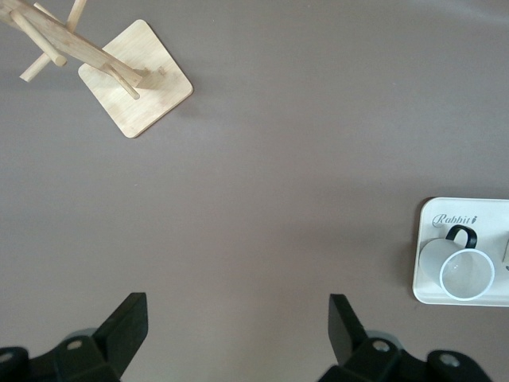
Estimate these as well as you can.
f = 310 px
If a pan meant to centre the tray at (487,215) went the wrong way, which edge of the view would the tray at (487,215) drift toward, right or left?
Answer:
right
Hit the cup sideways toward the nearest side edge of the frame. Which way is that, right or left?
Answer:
right
